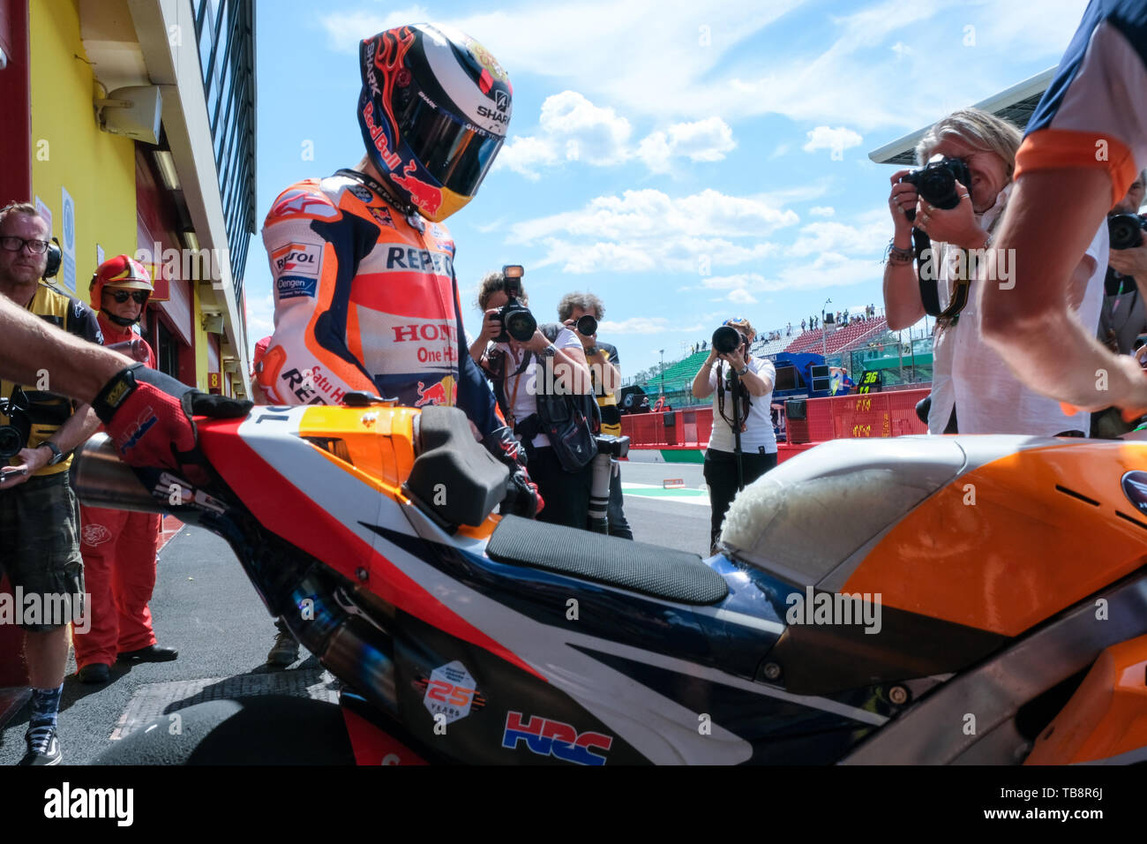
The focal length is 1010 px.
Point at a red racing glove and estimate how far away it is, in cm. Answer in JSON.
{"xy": [160, 419], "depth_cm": 128.7}
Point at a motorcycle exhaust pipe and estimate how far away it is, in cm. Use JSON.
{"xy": [108, 479], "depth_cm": 133.0}
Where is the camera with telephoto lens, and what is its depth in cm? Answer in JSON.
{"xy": [514, 309], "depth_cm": 273.7}
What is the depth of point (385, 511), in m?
1.292
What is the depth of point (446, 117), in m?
1.959
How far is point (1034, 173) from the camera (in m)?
1.194
